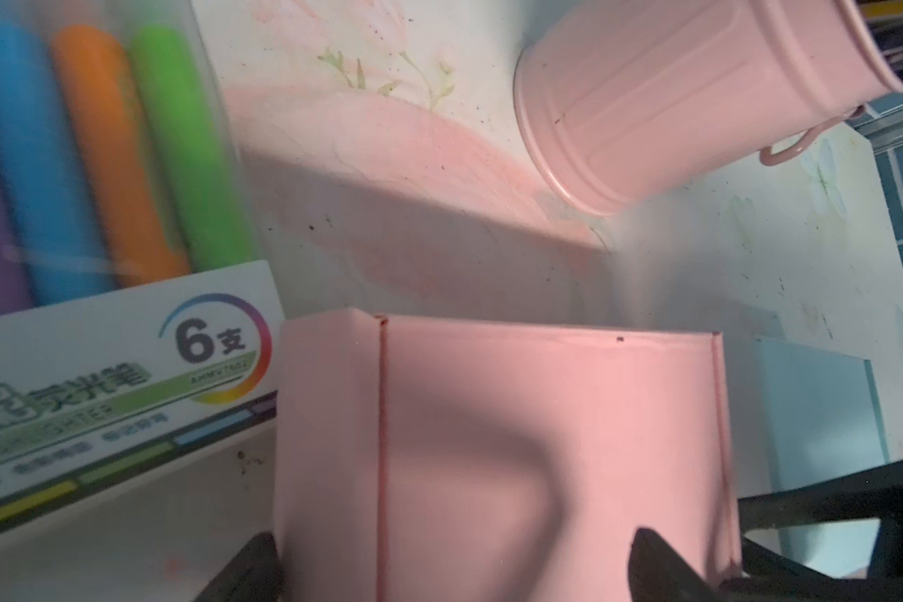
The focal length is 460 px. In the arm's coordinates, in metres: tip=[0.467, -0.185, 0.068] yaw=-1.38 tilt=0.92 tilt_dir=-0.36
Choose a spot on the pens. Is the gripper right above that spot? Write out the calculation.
Pens: at (14, 137)
Spot straight below the gripper: (448, 553)
Offset right in the picture ≈ -0.087 m
Offset up in the picture ≈ 0.082 m
Picture right, in the arm's axes = (cos(yaw), sin(yaw)) = (cos(-1.38), sin(-1.38)) = (0.190, -0.982)
Picture up, in the arm's axes = (-sin(yaw), cos(yaw)) = (0.982, 0.190)
Move = offset right × picture right + offset up × picture up = -0.087 × (0.190, -0.982) + 0.082 × (0.982, 0.190) = (0.064, 0.101) m
New position = tip + move = (0.467, -0.185) + (0.064, 0.101) = (0.531, -0.084) m
Length of the move = √(0.064² + 0.101²) = 0.120 m
Lined up (within 0.02 m)? 0.120 ≥ 0.02, so no
